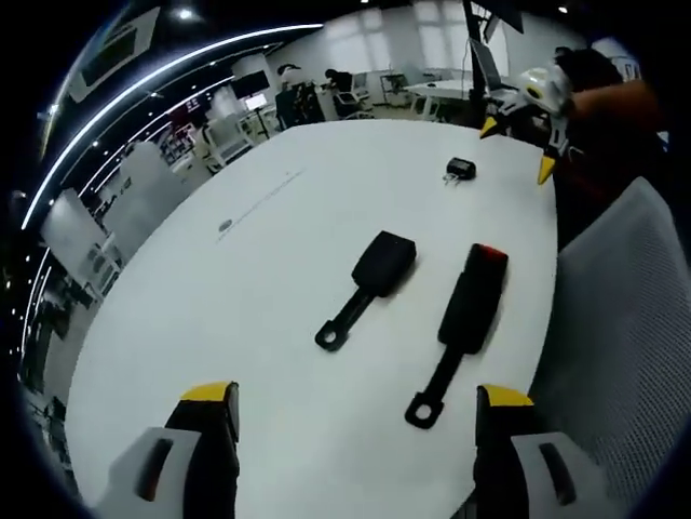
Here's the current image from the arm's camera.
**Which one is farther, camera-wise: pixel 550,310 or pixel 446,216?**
pixel 446,216

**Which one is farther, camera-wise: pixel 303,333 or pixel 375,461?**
pixel 303,333

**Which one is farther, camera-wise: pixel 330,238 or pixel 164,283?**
pixel 164,283

